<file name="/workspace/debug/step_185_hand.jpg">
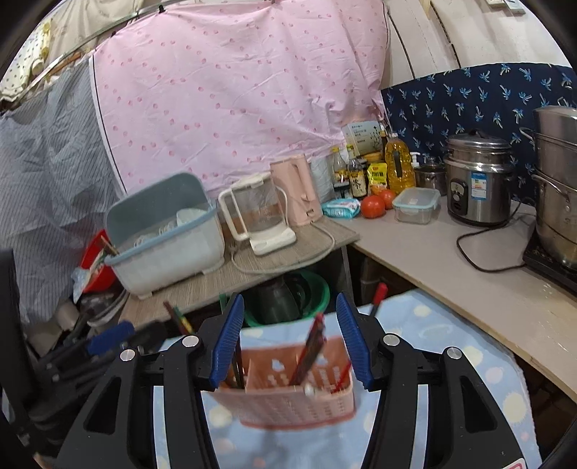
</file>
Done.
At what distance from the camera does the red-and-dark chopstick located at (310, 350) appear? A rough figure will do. ~18 cm
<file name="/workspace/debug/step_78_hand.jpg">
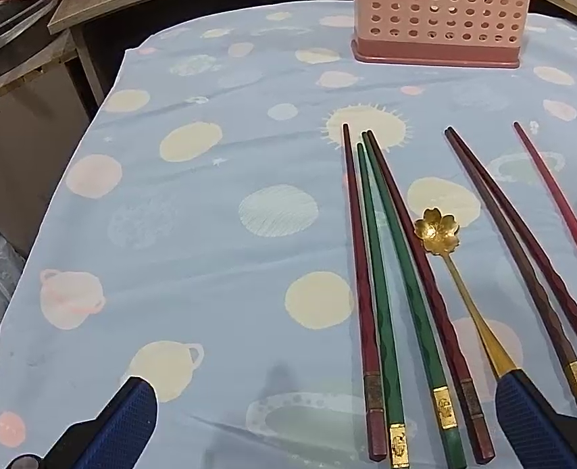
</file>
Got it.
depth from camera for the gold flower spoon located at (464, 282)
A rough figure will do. ~21 cm
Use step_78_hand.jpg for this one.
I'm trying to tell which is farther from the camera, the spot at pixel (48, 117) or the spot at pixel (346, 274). The spot at pixel (48, 117)
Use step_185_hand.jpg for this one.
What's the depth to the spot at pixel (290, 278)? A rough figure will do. ~78 cm
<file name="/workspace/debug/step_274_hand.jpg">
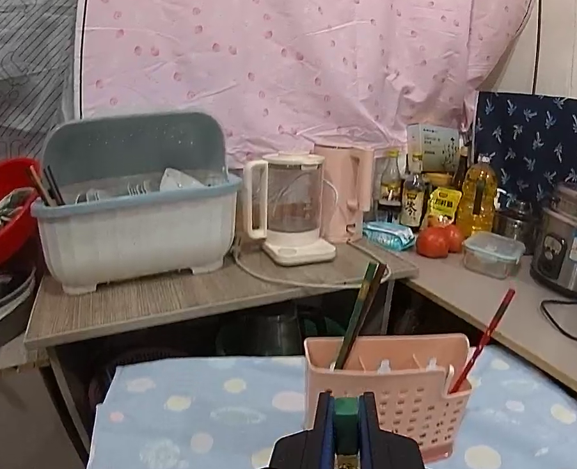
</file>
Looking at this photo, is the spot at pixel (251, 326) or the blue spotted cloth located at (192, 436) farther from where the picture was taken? The spot at pixel (251, 326)
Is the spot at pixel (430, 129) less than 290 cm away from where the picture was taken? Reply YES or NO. YES
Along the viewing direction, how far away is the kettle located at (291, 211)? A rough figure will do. ~86 cm
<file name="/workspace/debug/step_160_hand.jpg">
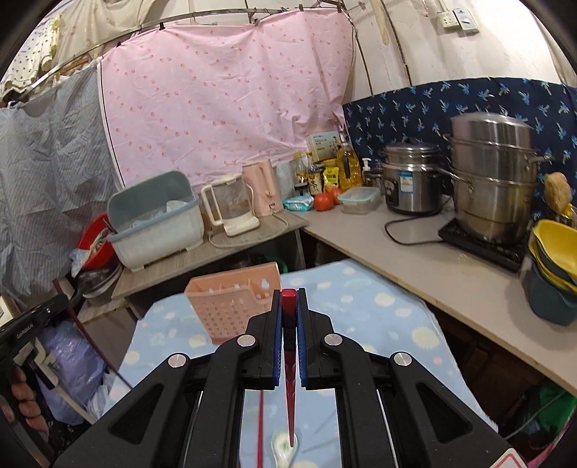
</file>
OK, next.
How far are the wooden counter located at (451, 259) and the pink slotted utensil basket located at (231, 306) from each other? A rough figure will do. ~55 cm
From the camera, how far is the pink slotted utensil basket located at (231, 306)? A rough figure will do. ~40 cm
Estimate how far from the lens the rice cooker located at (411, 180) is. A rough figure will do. ~68 cm
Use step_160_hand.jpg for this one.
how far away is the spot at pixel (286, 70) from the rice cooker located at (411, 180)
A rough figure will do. ~89 cm
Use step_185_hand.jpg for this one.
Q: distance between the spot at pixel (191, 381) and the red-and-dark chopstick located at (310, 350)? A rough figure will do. ~14 cm
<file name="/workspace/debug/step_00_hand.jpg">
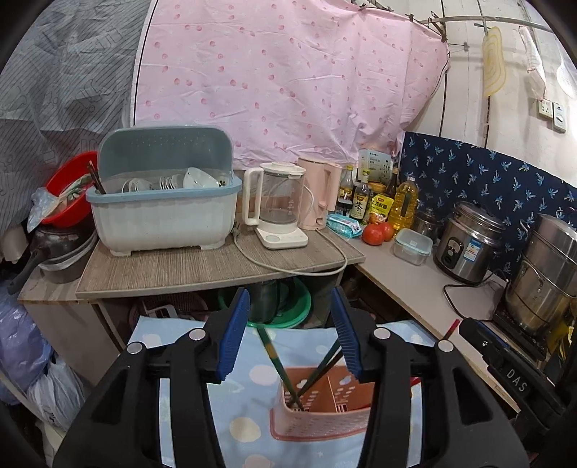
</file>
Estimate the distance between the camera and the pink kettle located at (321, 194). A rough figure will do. ~72 cm
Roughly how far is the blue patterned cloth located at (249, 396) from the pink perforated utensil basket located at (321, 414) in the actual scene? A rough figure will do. ~18 cm
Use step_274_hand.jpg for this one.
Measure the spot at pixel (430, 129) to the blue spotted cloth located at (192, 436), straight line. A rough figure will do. ~121 cm
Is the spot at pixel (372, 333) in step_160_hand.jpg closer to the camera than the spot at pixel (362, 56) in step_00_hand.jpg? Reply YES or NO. YES
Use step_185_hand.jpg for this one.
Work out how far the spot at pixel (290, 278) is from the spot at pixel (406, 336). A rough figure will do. ~49 cm
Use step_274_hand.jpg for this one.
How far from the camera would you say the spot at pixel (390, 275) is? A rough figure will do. ~81 cm
